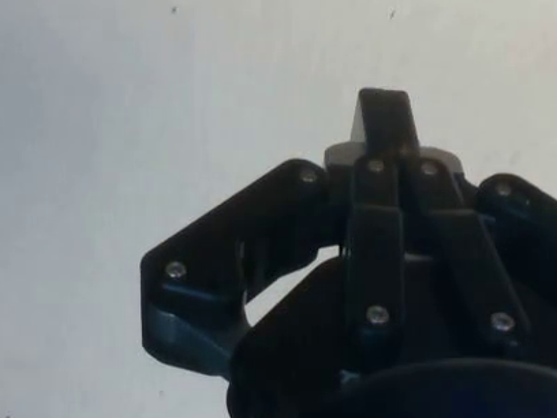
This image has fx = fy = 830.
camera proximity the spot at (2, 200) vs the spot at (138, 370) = the spot at (2, 200)
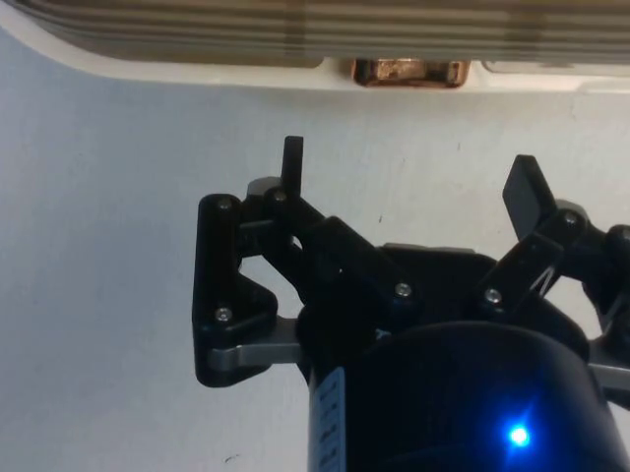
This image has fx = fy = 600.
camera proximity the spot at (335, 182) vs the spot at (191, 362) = the spot at (335, 182)
